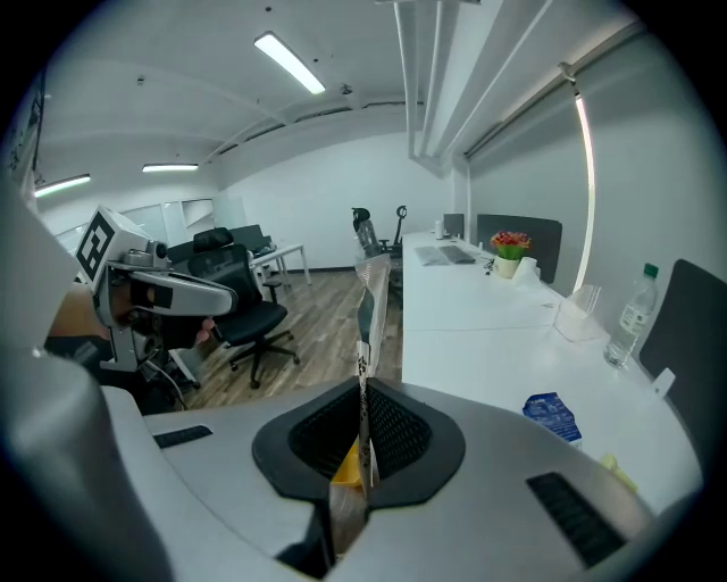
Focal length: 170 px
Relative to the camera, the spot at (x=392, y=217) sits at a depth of 2.9 meters.
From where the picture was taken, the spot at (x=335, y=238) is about 3.3 meters away.
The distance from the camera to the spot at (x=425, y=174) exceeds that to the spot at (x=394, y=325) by 0.8 meters.
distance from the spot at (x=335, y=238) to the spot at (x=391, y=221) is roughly 1.1 meters
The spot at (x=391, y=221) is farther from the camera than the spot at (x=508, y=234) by 2.4 meters.
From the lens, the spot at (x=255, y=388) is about 1.1 meters away.
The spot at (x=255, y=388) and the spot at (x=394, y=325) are 1.3 meters apart.
